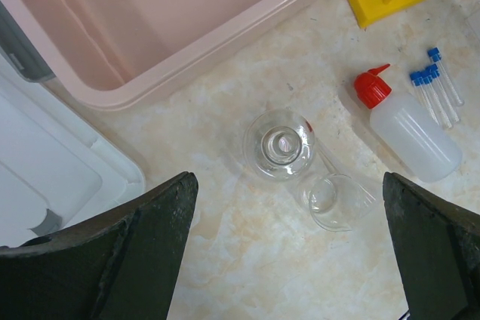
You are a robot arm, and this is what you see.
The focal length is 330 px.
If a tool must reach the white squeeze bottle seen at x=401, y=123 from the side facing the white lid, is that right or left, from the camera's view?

Left

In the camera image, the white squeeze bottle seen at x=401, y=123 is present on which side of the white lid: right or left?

Right

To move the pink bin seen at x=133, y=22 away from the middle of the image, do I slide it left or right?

Left

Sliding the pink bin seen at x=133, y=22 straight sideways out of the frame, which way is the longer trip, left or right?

Right

